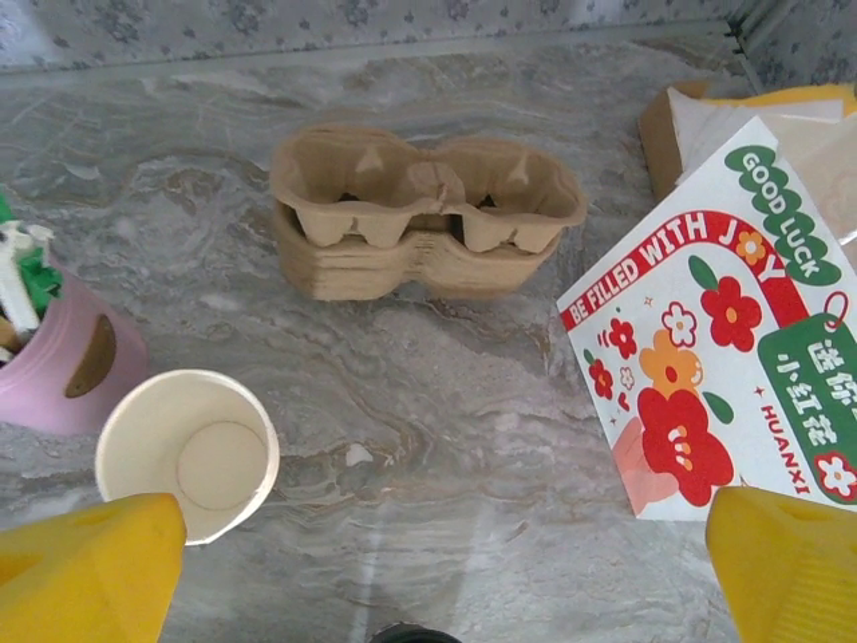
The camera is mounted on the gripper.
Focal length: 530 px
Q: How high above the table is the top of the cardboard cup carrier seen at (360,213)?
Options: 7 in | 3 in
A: 7 in
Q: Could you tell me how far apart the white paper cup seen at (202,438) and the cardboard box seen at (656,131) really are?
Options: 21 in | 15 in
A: 21 in
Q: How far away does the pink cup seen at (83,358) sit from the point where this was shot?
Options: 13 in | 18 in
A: 13 in
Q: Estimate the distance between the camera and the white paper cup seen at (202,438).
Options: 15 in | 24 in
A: 15 in
